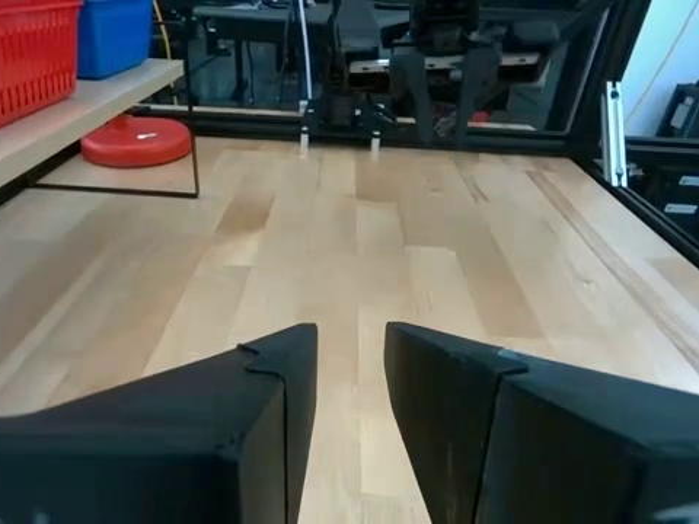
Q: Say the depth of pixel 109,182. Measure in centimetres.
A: approximately 58.9cm
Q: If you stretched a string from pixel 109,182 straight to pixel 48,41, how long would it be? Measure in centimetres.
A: approximately 33.0cm
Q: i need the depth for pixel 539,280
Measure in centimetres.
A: approximately 47.1cm
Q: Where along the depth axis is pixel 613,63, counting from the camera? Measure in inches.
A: approximately 28.6in
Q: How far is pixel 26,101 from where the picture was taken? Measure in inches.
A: approximately 10.9in
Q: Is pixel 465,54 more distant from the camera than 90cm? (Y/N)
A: N
